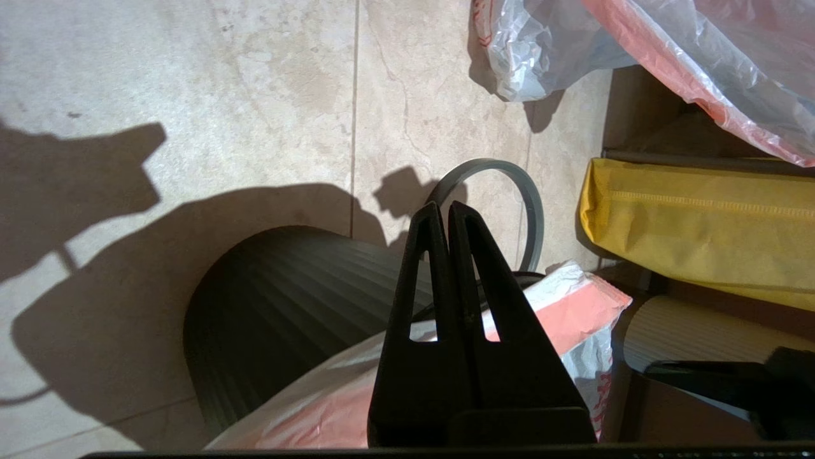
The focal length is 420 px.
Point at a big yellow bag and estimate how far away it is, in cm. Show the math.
Position in the image: (714, 227)
Opposite edges: (694, 283), (705, 169)
Size in the image = sqrt((705 - 694)^2 + (283 - 169)^2) = 115 px
Real size ≈ 16.6 cm
Depth = focal length * real size / size in the image = 420 * 16.6 / 115 = 60.6 cm
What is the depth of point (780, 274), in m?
0.534
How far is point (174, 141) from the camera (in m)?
0.322
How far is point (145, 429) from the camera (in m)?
0.353
